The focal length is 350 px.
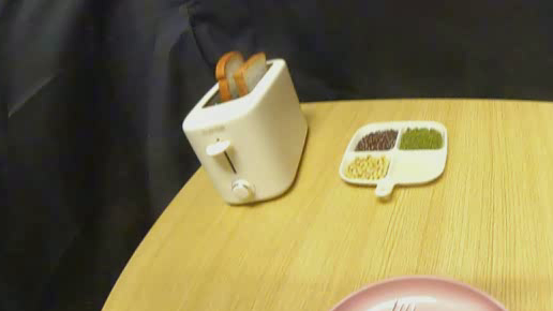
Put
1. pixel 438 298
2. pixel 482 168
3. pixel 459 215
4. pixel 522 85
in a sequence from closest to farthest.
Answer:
pixel 438 298
pixel 459 215
pixel 482 168
pixel 522 85

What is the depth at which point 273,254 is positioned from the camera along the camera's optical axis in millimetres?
460

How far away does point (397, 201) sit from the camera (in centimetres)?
46.0

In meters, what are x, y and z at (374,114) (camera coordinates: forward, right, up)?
(0.705, 0.198, 0.099)

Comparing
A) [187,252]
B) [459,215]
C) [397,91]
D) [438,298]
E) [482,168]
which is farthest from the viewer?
[397,91]

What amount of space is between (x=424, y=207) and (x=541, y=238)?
0.534ft

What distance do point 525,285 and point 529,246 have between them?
2.47 inches

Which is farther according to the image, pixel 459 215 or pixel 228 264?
pixel 228 264

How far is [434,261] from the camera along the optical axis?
0.350m

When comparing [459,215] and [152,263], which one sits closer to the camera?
[459,215]

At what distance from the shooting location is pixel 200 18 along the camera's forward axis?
97.1cm

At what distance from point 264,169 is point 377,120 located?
28.4cm

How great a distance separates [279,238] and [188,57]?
0.760 meters

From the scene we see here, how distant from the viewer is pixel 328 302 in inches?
14.23

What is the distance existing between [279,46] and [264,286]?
2.424 feet

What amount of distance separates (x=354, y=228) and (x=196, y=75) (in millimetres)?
799

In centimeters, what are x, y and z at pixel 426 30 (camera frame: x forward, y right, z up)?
(68.1, 29.5, 32.4)

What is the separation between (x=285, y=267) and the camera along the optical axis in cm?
43.4

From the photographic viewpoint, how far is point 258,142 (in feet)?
1.641

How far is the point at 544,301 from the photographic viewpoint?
0.791 ft

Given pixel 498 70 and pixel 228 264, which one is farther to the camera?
pixel 498 70

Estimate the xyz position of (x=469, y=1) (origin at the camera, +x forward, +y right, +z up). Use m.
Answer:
(0.579, 0.346, 0.378)

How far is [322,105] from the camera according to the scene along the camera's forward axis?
32.55 inches
